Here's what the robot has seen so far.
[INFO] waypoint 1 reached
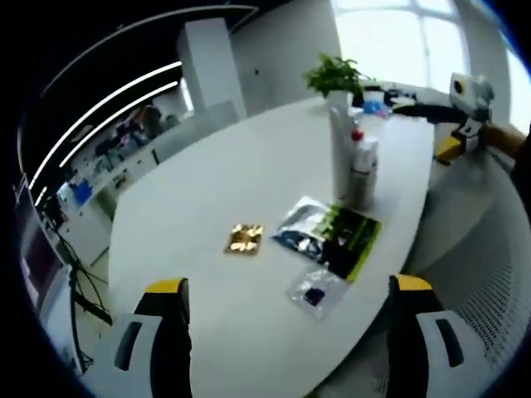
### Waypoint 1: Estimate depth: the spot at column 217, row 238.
12.4 in.

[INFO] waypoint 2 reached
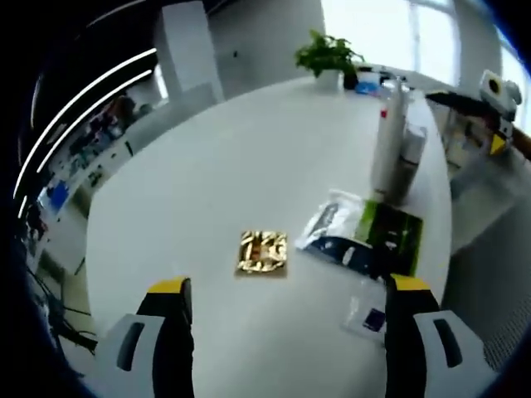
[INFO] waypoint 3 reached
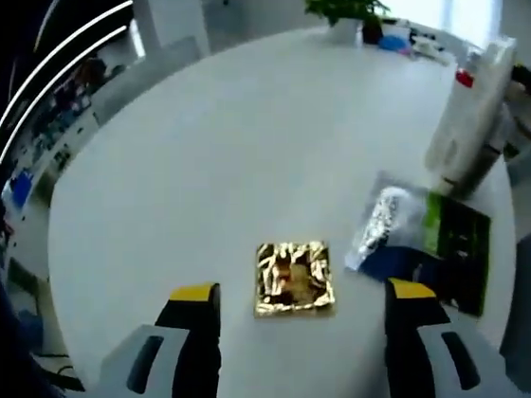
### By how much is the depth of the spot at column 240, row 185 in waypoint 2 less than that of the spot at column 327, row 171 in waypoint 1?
3.8 in.

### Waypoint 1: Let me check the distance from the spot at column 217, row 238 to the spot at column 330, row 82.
37.0 in.

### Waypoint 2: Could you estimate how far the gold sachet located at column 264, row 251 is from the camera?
8.5 in.

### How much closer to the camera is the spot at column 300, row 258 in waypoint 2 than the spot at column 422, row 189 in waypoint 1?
3.7 in.

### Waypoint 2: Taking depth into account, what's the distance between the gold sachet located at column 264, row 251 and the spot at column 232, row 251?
1.7 in.

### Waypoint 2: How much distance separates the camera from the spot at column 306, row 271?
7.6 in.

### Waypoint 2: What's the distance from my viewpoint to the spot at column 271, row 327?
5.9 in.

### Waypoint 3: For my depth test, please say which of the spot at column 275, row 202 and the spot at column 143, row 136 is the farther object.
The spot at column 143, row 136.

